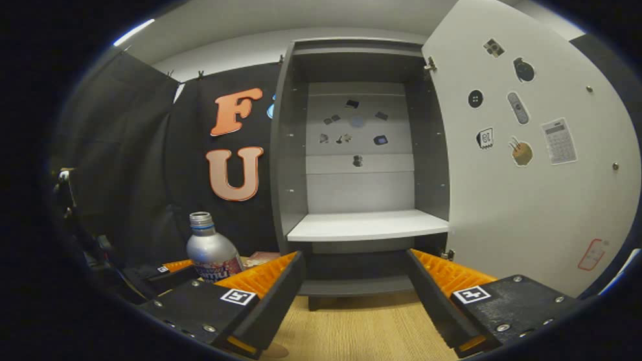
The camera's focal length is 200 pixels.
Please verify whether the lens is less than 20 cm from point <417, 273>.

Yep.

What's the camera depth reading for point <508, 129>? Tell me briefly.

The range from the camera to point <508, 129> is 16.8 cm.

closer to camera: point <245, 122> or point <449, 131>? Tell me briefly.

Of point <245, 122> and point <449, 131>, the camera is closer to point <449, 131>.

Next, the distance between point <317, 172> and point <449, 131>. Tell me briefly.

Point <317, 172> and point <449, 131> sit about 46.0 cm from each other.

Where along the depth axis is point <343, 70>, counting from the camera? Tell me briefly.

Point <343, 70> has a depth from the camera of 56.3 cm.

